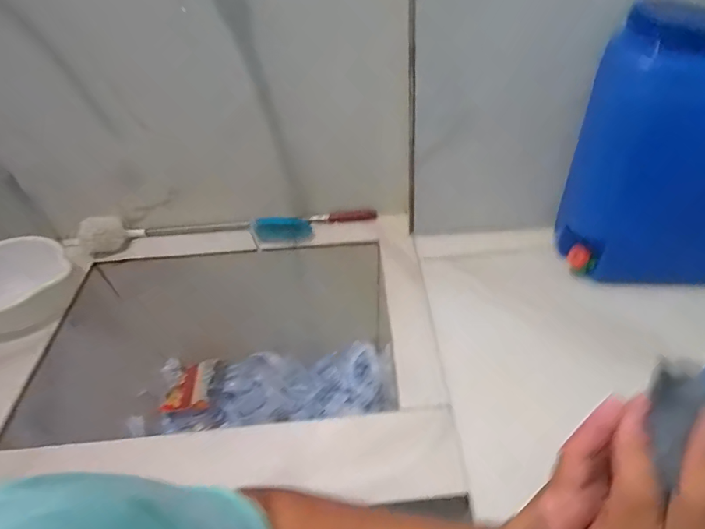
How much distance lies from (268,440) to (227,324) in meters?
0.50

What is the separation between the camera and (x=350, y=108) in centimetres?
95.6

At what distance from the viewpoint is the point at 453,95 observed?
812mm

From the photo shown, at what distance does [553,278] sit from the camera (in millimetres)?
848

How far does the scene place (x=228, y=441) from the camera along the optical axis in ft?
2.16

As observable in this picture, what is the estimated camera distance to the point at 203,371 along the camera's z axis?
1111mm

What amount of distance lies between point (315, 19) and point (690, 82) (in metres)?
0.56

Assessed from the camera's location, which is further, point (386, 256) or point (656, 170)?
point (386, 256)

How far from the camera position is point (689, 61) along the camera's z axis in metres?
0.59

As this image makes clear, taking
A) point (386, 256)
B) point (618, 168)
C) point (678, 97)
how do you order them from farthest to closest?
point (386, 256) > point (618, 168) > point (678, 97)

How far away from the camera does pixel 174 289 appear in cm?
99.7

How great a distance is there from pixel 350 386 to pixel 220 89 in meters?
0.71

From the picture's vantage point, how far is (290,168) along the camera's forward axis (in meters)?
1.00

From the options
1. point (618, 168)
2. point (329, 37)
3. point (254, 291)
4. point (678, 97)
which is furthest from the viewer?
point (254, 291)

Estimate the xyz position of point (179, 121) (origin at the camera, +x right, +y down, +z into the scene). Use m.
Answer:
(-0.344, -0.286, 0.980)

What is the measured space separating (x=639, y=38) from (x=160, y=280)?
0.93 meters

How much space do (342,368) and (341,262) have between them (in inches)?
10.50

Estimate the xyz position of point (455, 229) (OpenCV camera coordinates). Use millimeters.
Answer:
(215, -72, 945)

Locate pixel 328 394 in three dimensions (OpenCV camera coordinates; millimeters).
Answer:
(-58, 323, 1126)

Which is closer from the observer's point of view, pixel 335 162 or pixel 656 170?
pixel 656 170

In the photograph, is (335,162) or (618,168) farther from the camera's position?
(335,162)

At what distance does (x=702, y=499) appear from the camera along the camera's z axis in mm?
227

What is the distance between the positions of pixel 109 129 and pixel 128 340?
0.44 meters
